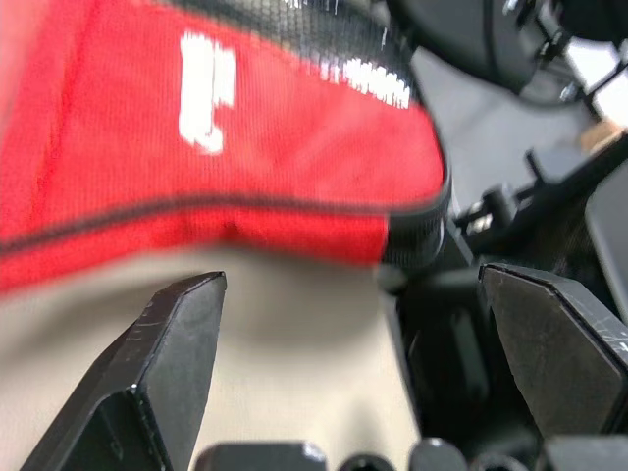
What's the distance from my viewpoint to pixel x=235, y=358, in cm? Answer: 11.3 cm
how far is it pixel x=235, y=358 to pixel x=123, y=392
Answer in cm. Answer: 5.6 cm
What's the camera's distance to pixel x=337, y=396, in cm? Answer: 12.6 cm
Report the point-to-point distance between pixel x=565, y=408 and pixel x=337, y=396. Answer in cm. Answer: 6.9 cm
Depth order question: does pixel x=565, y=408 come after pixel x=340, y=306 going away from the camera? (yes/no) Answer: No
